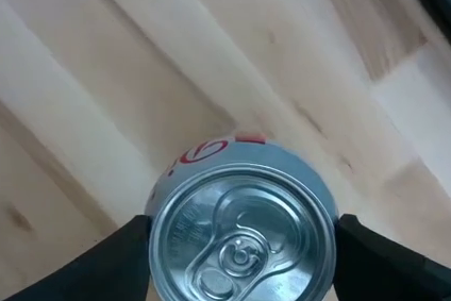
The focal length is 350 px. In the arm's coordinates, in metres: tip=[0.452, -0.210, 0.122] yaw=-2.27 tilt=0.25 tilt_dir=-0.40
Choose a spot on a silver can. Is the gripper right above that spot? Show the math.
Silver can: at (241, 250)
Spot straight below the gripper: (247, 235)
Gap right in the picture ≈ -0.002 m
Gap up in the picture ≈ -0.003 m
Picture right, in the arm's axes = (cos(yaw), sin(yaw)) = (cos(-2.27), sin(-2.27)) = (-0.644, -0.765)
Picture up, in the arm's axes = (-sin(yaw), cos(yaw)) = (0.765, -0.644)
Move = gap right × picture right + gap up × picture up = -0.002 × (-0.644, -0.765) + (-0.003) × (0.765, -0.644) = (-0.001, 0.003) m
Target = tip + move = (0.452, -0.210) + (-0.001, 0.003) = (0.451, -0.207) m
Length of the move = √((-0.001)² + 0.003²) = 0.003 m
Lined up (within 0.02 m)? 0.003 < 0.02, so yes
